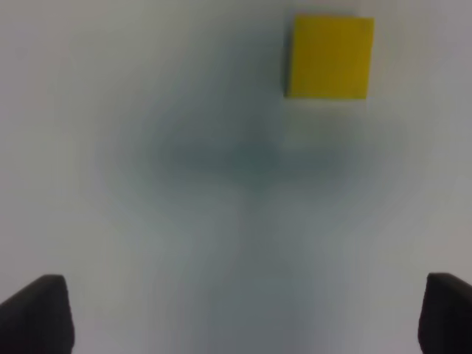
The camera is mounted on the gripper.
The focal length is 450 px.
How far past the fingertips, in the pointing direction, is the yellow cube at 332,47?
Close to 0.150 m.
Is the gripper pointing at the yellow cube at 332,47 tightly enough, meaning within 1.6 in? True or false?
false
